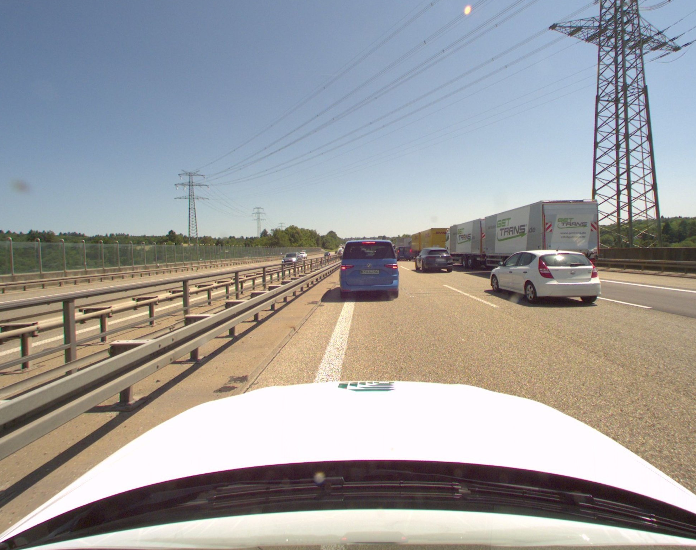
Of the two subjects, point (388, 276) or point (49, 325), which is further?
point (388, 276)

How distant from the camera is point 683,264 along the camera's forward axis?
1640 cm

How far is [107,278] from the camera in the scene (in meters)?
32.8

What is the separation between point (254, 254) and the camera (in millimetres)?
75998

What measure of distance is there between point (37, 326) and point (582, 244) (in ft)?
58.9

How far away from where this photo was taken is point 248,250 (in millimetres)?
72019

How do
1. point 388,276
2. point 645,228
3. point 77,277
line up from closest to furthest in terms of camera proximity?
point 388,276
point 77,277
point 645,228

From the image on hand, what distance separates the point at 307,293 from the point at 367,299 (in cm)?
230

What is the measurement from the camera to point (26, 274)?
25217 millimetres

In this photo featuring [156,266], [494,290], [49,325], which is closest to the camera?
[49,325]

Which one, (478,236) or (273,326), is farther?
(478,236)

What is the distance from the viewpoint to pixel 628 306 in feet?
28.1

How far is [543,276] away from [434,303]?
9.65ft

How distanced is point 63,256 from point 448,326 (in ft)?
107

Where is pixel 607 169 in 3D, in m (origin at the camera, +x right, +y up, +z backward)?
(40.90, 16.34, -51.67)

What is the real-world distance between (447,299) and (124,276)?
34.9 meters

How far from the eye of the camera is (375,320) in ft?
25.2

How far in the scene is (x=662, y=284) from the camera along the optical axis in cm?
1354

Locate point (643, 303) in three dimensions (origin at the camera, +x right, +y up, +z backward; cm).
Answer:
(789, -74, -894)

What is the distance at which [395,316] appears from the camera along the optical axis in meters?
8.03

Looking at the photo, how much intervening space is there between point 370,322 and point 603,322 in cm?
472

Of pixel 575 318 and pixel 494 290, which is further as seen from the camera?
pixel 494 290

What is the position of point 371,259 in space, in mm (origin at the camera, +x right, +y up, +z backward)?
(746, 482, -10470)
